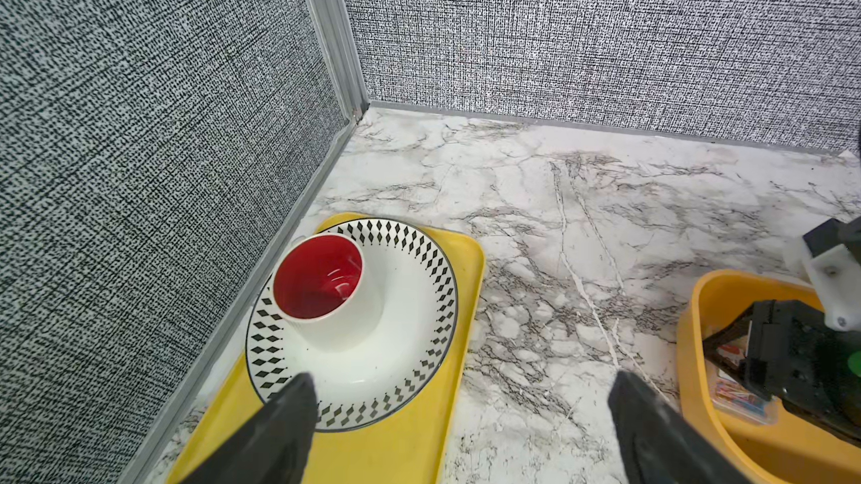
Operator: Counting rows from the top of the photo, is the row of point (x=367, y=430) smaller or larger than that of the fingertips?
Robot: Larger.
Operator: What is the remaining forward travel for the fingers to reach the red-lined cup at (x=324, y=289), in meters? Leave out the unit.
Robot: 0.202
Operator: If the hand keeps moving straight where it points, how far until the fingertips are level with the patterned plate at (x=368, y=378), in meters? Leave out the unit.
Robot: 0.148
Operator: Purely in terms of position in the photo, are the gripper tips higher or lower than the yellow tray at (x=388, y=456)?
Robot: Higher.
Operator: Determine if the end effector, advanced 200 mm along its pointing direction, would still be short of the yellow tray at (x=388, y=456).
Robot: No.
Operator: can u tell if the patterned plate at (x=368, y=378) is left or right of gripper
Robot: left
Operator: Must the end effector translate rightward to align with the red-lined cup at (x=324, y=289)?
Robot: No.
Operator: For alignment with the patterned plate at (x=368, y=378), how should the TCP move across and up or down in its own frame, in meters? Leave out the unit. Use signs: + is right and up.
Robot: [-0.084, -0.198]
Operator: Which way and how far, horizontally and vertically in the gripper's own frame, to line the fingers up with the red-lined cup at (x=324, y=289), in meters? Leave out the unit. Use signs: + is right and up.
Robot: [-0.134, -0.145]
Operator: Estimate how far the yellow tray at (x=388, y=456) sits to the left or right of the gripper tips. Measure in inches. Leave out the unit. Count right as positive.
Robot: -2.3
